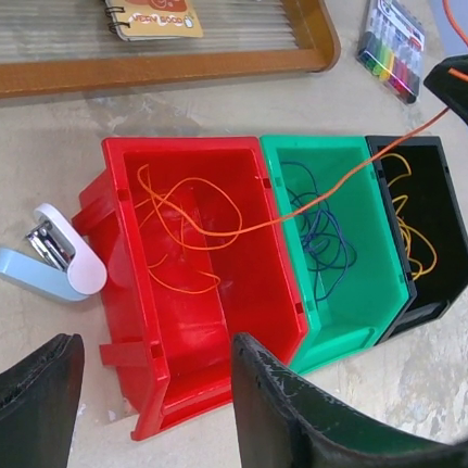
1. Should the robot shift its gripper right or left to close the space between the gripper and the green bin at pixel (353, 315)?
right
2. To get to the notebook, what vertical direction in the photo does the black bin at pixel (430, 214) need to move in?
up
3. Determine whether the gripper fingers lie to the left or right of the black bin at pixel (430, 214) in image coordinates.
left
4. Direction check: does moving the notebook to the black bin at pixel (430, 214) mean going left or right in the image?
right
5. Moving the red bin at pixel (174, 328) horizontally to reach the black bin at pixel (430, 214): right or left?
right
